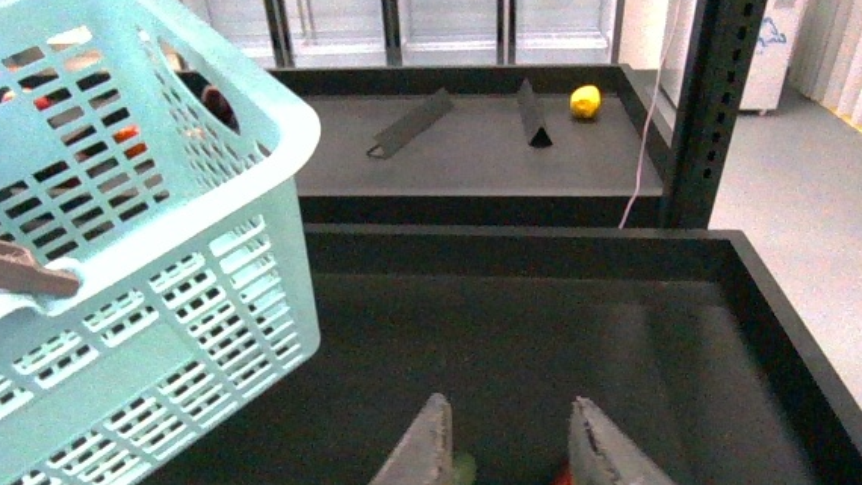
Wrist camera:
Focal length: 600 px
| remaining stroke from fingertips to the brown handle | 9.5 centimeters |
